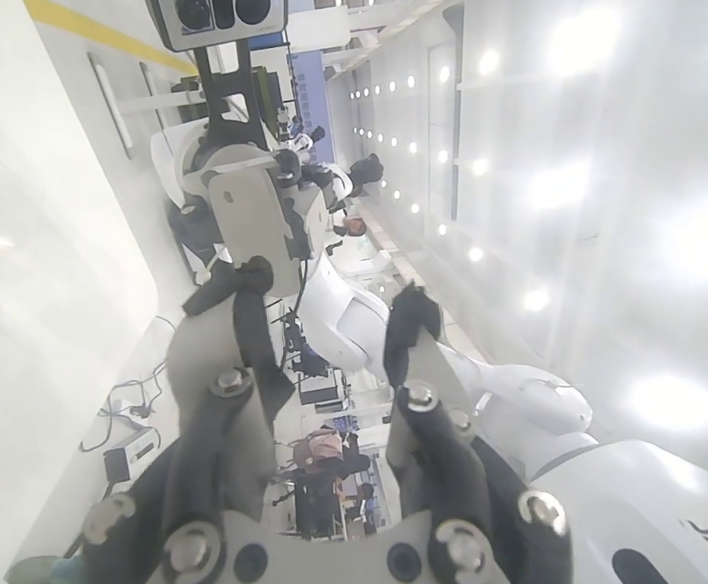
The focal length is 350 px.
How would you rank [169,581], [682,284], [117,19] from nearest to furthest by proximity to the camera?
[169,581] → [117,19] → [682,284]

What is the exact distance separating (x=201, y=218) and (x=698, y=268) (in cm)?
433.5

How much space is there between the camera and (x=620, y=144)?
3.671 m

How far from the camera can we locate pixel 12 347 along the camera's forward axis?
0.322m

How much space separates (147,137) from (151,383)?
4.899 feet

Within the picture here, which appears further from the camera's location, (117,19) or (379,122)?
(379,122)

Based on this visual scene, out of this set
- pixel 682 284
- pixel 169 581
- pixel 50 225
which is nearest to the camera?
pixel 169 581

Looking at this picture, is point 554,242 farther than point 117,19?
Yes

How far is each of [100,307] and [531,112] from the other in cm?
522.7

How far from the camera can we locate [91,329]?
0.438m

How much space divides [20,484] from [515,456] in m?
0.530

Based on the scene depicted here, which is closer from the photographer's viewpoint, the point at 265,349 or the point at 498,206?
the point at 265,349

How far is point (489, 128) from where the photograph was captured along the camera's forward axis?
5.180 metres

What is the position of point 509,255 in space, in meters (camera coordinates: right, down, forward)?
(2.184, -0.495, 5.201)

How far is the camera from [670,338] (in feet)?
11.684

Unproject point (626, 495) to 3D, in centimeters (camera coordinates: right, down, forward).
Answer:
(22.3, 16.9, 29.7)

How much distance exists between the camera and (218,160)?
226 mm

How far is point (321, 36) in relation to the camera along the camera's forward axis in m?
5.819

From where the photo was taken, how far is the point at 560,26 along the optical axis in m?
4.068

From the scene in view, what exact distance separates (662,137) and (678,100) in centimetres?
28.5

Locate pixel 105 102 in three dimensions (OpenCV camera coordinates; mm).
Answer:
(-1268, -955, 1801)

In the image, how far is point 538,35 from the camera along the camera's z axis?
14.136ft

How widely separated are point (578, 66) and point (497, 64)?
4.100 ft
